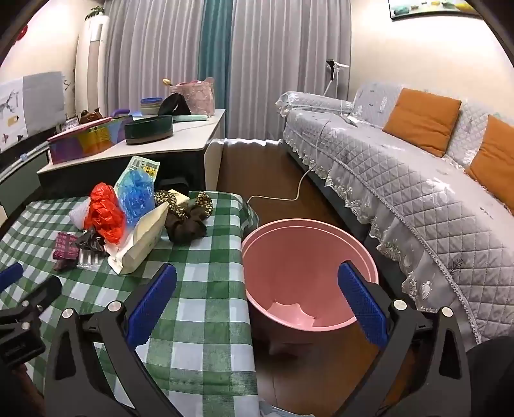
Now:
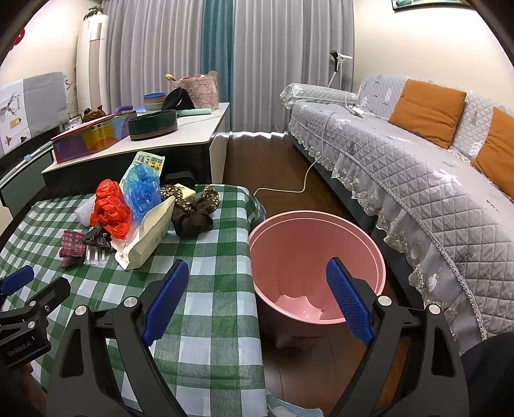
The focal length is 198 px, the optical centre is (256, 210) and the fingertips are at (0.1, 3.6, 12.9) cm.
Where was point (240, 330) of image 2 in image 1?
[232, 337]
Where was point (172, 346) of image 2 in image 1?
[165, 352]
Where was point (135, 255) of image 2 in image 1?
[129, 260]
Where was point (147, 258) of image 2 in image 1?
[140, 263]
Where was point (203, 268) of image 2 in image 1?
[196, 274]
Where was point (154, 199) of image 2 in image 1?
[148, 205]
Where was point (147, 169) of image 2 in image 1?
[142, 174]
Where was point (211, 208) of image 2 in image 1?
[204, 214]
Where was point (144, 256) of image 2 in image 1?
[137, 261]
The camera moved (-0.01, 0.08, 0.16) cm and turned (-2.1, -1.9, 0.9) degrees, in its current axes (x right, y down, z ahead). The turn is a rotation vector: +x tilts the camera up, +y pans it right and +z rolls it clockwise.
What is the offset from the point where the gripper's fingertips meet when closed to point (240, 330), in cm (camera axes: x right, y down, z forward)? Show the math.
In image 1: (232, 337)
Lens distortion: too large to triangulate
Estimated depth ≈ 17.6 cm
Right of the camera ≈ -1.6 cm
Down from the camera ≈ 12.3 cm
Offset = (right, down, depth) - fingertips = (-1.6, 12.3, 17.6) - (0.1, 3.6, 12.9) = (-1.7, 8.7, 4.7) cm
Between the fingers? no
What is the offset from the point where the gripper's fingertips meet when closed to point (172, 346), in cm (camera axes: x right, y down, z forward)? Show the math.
In image 1: (165, 352)
Lens distortion: too large to triangulate
Estimated depth ≈ 15.3 cm
Right of the camera ≈ -8.6 cm
Down from the camera ≈ 13.9 cm
Offset = (right, down, depth) - fingertips = (-8.6, 13.9, 15.3) - (0.1, 3.6, 12.9) = (-8.7, 10.3, 2.4) cm
Between the fingers? no
